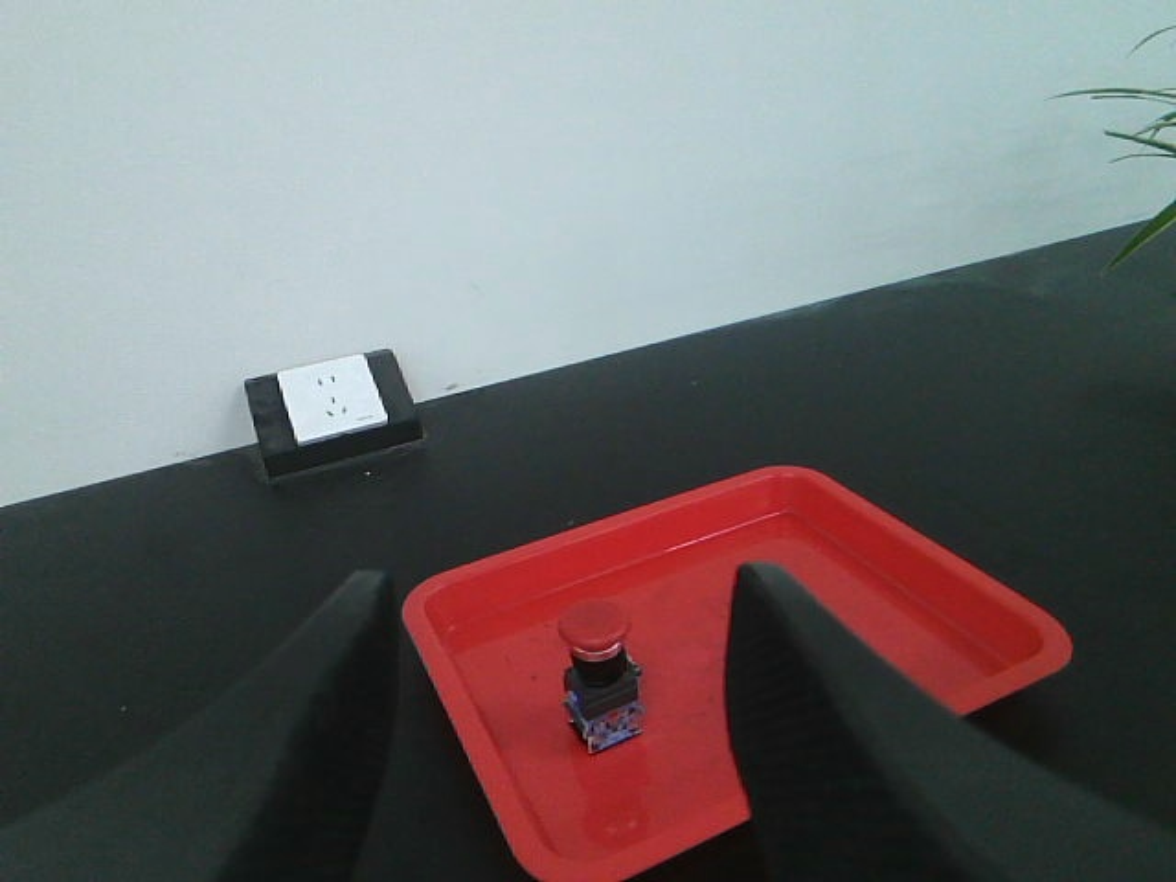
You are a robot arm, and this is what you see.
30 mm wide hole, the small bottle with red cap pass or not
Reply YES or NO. NO
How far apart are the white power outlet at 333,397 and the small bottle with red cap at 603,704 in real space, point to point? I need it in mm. 486 mm
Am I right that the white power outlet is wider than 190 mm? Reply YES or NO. NO
